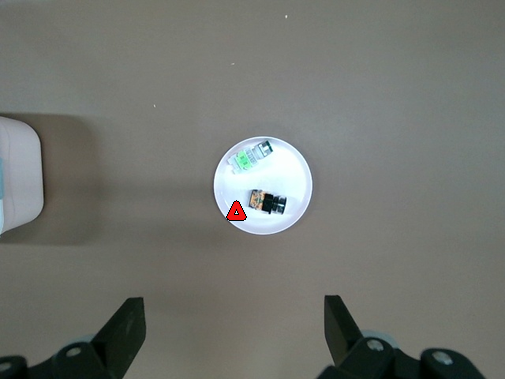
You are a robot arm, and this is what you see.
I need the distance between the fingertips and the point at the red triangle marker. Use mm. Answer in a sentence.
The point at the red triangle marker is located 424 mm from the end effector's fingertips.
